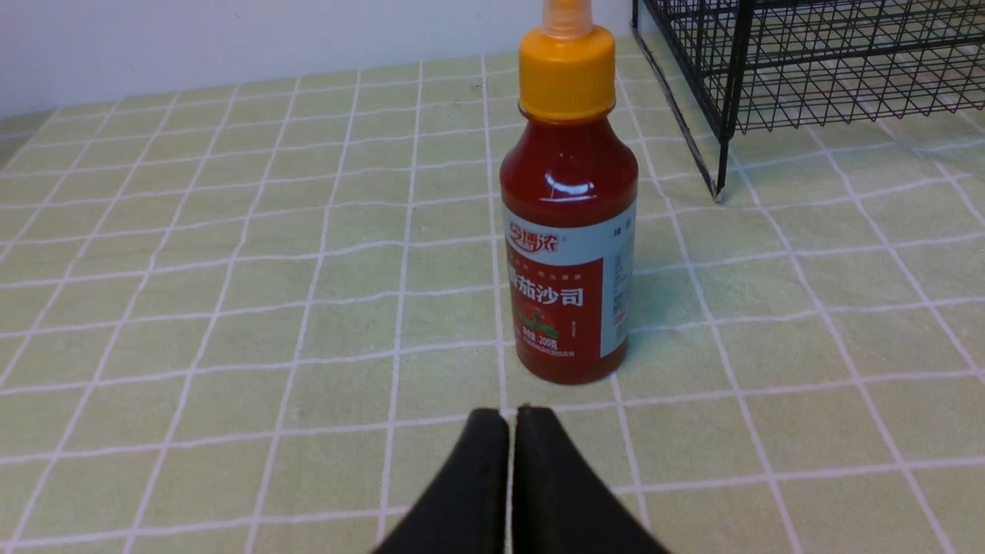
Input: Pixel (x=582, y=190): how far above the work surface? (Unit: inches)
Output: Its height is 3.8 inches.
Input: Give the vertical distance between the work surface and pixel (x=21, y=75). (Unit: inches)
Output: It's 1.2 inches up.
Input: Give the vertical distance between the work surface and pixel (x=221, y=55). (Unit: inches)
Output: Its height is 0.9 inches.
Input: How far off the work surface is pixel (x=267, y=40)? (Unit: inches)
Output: Its height is 1.2 inches.
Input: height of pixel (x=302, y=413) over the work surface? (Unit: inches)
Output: Its height is 0.0 inches.
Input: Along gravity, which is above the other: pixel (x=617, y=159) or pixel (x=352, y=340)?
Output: It's pixel (x=617, y=159).
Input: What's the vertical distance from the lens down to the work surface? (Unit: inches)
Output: It's 9.1 inches up.
